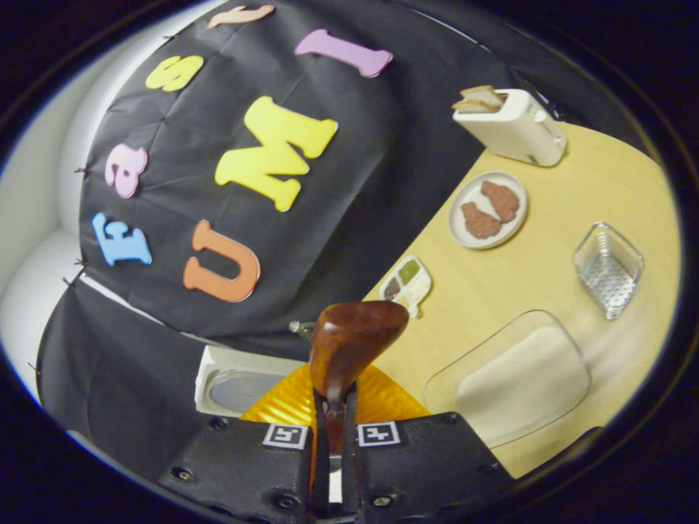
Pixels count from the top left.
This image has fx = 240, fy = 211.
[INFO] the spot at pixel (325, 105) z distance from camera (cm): 55.4
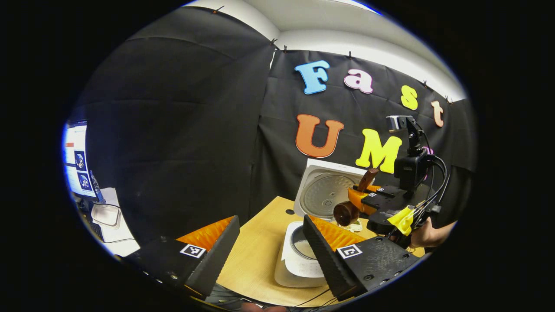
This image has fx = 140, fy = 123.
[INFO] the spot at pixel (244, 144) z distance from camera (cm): 86.7
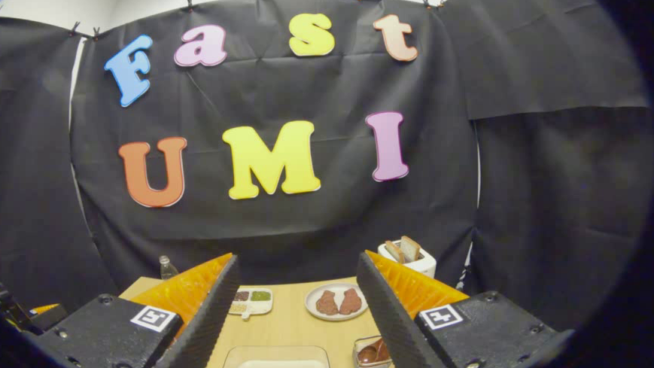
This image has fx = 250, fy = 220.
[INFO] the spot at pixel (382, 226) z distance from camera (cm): 102.0
